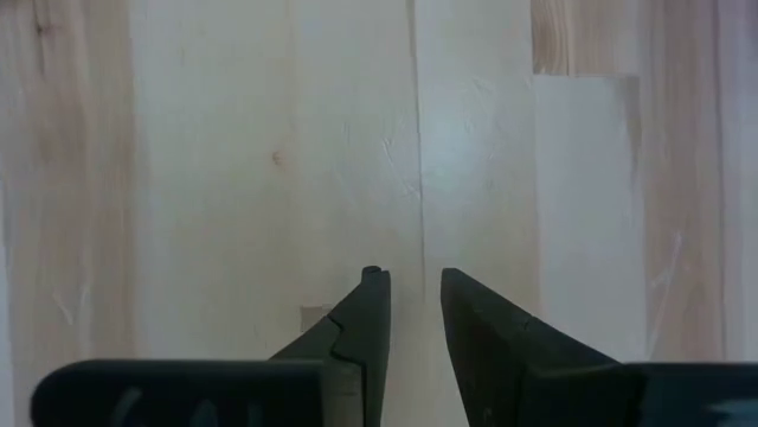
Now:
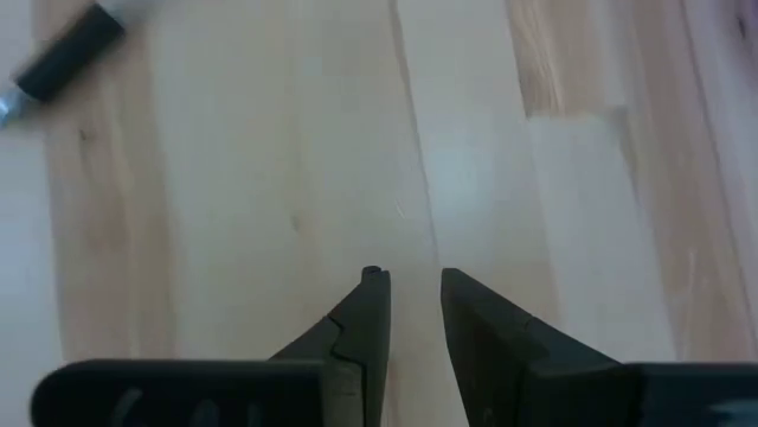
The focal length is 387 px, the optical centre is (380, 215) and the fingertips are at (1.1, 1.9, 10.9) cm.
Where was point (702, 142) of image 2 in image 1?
[709, 125]
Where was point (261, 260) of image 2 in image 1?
[235, 200]
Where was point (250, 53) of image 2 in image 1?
out of view
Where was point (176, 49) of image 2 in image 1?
out of view
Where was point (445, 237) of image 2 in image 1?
[434, 200]
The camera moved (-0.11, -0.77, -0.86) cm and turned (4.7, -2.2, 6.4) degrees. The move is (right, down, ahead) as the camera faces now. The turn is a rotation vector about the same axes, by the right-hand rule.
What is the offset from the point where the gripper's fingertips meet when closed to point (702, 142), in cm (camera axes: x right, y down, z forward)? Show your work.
Same point in image 1: (709, 125)
Lens distortion: small
Corrected for the turn = (709, 125) rotated by (-4.7, 2.2, -6.4) degrees = (718, 118)
Shift in y = 118 − 142 = -24 px
Pixels from centre = 118 − 215 = -97 px
Depth = (focal length × move down − pixels from centre × move ahead) ÷ shift = (387 × (-0.77) − (-97) × (-0.86)) ÷ (-24) = (-297.99 − 83.42) ÷ (-24) = -381.41 ÷ (-24) = 15.9 cm
Right of the camera ≈ 13.4 cm
Down from the camera ≈ -3.0 cm
Offset = (right, down, depth) − fingertips = (13.4, -3.0, 15.9) − (1.1, 1.9, 10.9) = (12.3, -4.9, 5.0) cm
Between the fingers? no
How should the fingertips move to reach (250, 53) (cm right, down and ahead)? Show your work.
Same point in image 1: out of view, so can't triangulate
Depth by eye ≈ 14.3 cm
Right of the camera = (x − centre x) × depth ÷ focal length = (250 − 380) × 14.3 ÷ 387 = -4.8 cm
Down from the camera = (y − centre y) × depth ÷ focal length = (53 − 215) × 14.3 ÷ 387 = -6.0 cm
Offset = (right, down, depth) − fingertips = (-4.8, -6.0, 14.3) − (1.1, 1.9, 10.9) = (-5.9, -7.9, 3.4) cm
Between the fingers? no
